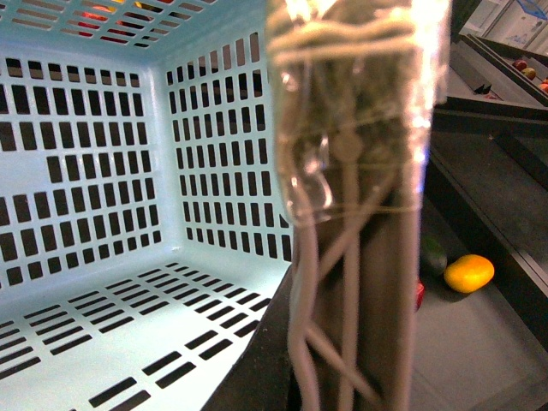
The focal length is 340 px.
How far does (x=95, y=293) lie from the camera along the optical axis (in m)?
0.302

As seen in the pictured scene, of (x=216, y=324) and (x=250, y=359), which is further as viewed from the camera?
(x=216, y=324)

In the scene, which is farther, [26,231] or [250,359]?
[26,231]

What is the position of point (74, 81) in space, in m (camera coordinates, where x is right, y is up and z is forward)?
(-0.169, 0.109, 0.287)

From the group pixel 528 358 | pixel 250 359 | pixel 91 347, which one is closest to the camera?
pixel 250 359

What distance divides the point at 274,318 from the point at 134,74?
0.320m

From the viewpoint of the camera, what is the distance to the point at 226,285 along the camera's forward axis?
0.304 m

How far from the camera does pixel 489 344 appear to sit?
25.76 inches

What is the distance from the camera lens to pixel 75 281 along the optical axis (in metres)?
0.304

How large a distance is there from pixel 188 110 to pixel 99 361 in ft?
0.727

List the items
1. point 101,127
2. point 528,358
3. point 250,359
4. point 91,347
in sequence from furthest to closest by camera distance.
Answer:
1. point 528,358
2. point 101,127
3. point 91,347
4. point 250,359

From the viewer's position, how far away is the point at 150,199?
0.347 m

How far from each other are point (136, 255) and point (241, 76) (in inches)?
7.91

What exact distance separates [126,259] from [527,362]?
0.757 meters

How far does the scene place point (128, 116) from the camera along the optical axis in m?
0.324

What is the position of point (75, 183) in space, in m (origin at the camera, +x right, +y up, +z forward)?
(-0.171, 0.023, 0.292)

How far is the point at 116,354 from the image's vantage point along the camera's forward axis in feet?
0.744

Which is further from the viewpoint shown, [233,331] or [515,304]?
[515,304]

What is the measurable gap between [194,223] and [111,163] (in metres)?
0.101

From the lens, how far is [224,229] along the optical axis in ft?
1.097

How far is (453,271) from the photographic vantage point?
0.704 metres

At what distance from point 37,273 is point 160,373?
0.523 ft

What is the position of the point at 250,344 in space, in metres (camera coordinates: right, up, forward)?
(-0.005, -0.029, 0.075)
